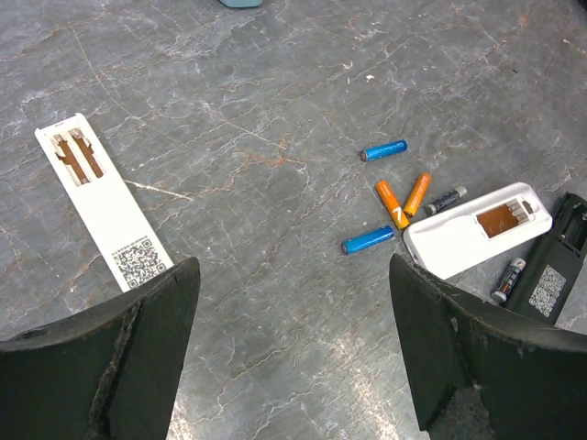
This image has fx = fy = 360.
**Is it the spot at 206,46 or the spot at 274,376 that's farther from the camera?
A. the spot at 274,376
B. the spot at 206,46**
B

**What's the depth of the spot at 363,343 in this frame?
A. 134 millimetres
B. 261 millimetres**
B

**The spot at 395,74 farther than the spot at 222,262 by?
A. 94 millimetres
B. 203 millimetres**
A

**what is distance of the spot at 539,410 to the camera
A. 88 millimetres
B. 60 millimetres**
B

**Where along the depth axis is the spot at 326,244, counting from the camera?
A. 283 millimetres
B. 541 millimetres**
A

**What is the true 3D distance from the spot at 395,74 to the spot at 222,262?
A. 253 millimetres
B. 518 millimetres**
A

